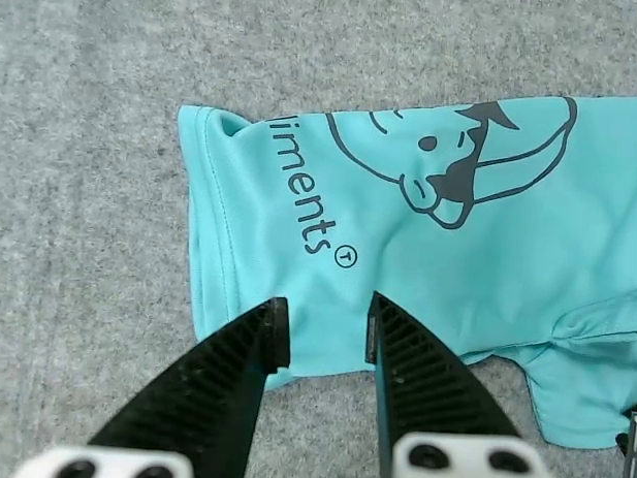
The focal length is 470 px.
range the spot at (604, 154) to the spot at (154, 461) (cm)	27
true distance the spot at (436, 394) to the spot at (277, 457) (cm)	17
closest between the spot at (277, 457) and the spot at (154, 461)	spot at (154, 461)
the spot at (604, 154) camera range (cm)	26
